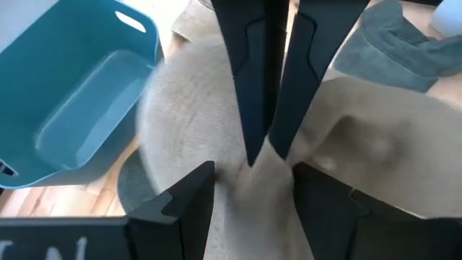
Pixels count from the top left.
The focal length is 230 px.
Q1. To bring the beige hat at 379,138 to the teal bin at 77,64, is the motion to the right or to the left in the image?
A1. left

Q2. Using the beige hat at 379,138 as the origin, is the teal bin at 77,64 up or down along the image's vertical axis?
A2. up

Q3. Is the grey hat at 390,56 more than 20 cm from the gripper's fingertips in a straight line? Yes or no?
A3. yes

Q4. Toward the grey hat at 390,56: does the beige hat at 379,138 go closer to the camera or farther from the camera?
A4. farther

